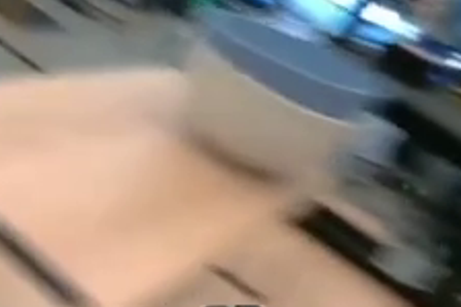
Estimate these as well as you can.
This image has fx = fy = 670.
The white bowl appears at a camera distance of 45.1 cm.
The physical width of the white bowl comes out to 13.5 cm.
